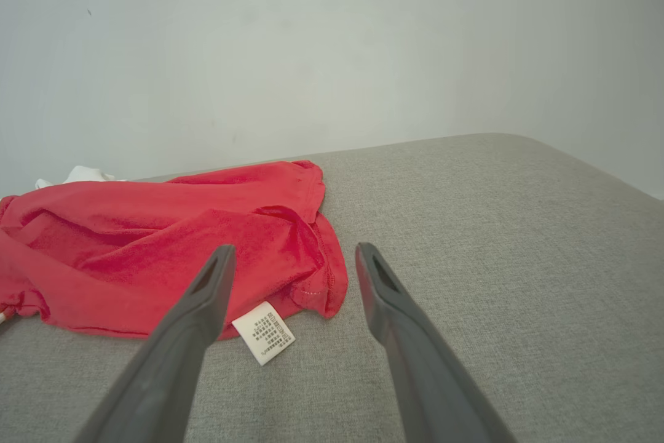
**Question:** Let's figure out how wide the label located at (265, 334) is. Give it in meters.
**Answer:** 0.026 m

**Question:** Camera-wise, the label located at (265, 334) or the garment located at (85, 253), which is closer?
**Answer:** the label

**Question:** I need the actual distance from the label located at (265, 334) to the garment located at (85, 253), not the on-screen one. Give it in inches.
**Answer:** 7.9 in

